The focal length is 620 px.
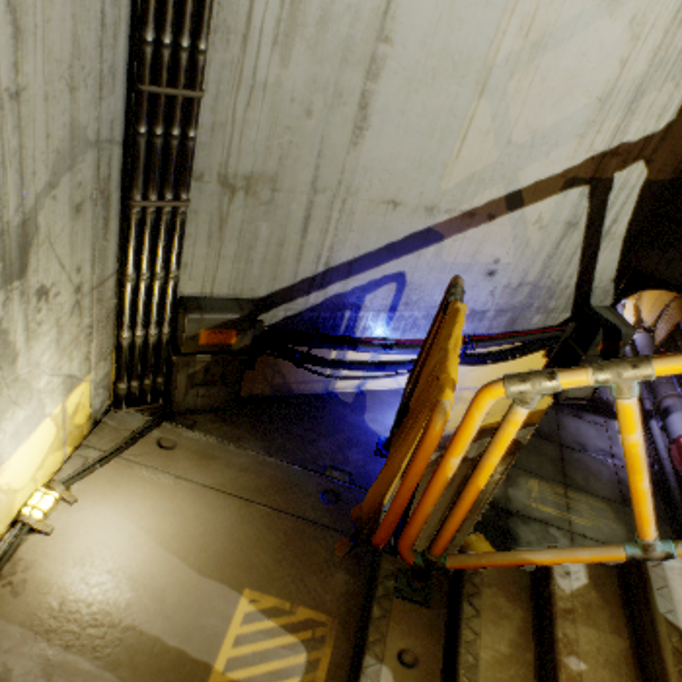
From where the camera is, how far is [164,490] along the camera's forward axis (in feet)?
12.1

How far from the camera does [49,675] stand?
2.67 metres

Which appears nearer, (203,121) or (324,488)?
(203,121)

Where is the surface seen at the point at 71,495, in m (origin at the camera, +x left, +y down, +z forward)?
(1.48, 0.87, 3.44)

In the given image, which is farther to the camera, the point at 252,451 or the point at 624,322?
the point at 624,322

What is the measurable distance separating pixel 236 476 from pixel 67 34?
2.46 m

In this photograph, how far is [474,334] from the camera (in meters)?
5.15

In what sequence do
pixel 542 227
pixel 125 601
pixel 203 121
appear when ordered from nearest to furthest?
pixel 125 601, pixel 203 121, pixel 542 227

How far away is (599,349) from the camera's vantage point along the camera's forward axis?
5370mm

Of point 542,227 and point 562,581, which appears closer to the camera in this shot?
point 562,581

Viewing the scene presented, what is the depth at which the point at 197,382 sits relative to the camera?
4.09 metres

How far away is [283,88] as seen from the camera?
11.1ft

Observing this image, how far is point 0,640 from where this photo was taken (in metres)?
2.75

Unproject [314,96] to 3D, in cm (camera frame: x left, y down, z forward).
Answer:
(13, -126, 346)

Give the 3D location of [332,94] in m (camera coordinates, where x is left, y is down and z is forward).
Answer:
(0.04, -1.29, 3.49)

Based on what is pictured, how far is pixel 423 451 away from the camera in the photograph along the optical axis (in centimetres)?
286

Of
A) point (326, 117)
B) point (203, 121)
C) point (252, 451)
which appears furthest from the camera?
point (252, 451)

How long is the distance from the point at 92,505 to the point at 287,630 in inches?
50.8

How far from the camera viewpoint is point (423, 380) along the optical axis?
353 cm

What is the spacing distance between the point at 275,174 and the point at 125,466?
1.92 meters

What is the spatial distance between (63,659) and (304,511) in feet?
5.04

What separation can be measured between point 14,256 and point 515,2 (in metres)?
2.87

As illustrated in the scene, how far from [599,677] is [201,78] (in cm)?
328
